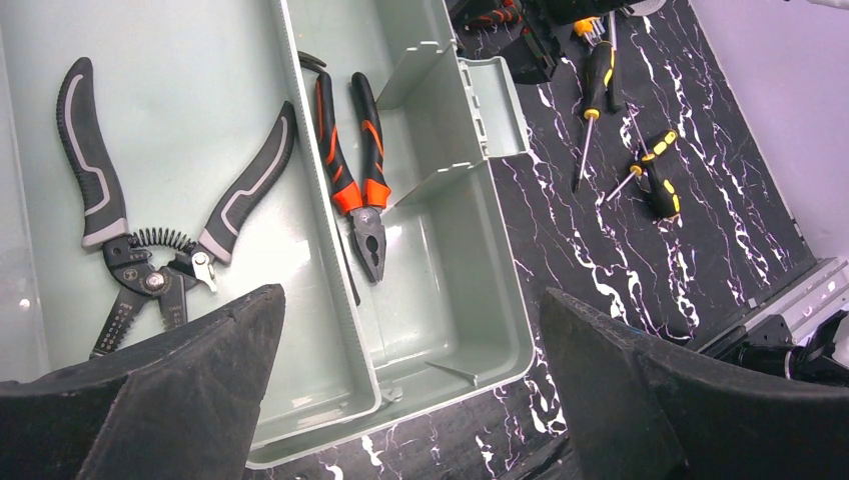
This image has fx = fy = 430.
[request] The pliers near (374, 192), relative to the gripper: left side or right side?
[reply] left
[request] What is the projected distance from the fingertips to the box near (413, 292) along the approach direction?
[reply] 14.3 cm
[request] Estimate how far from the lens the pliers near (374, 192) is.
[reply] 39.0 cm
